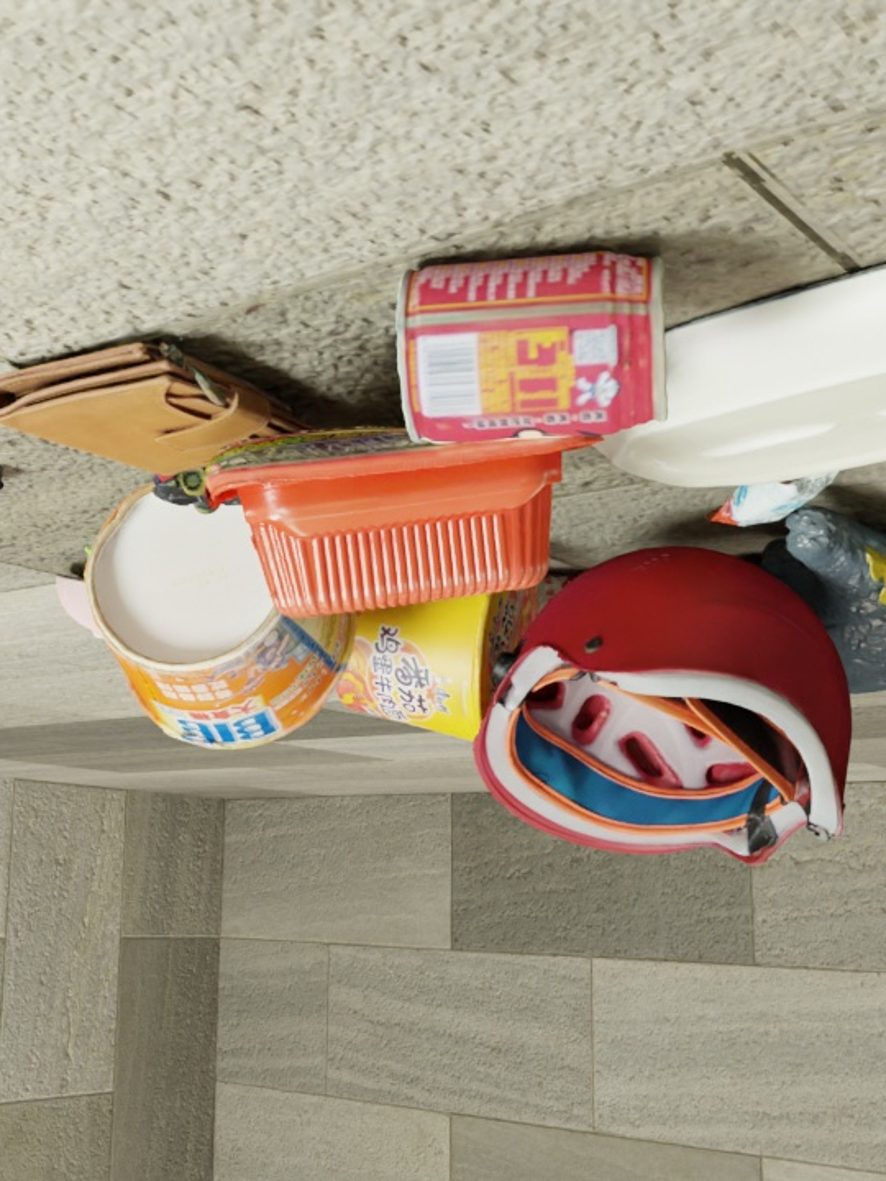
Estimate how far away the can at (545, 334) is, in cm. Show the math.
Opposite edges: (396, 346), (664, 346)
Actual size ≈ 9.9 cm
Apparent size = 664 − 396 = 268 px
Focal length ≈ 1510 px
Distance = focal length × actual size / apparent size = 1510 × 9.9 / 268 = 55.8 cm
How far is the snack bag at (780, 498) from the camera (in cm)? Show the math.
Opposite edges: (709, 518), (836, 472)
Actual size ≈ 7.2 cm
Apparent size = √((836 − 709)² + (518 − 472)²) = 135 px
Distance = focal length × actual size / apparent size = 1510 × 7.2 / 135 = 80.5 cm
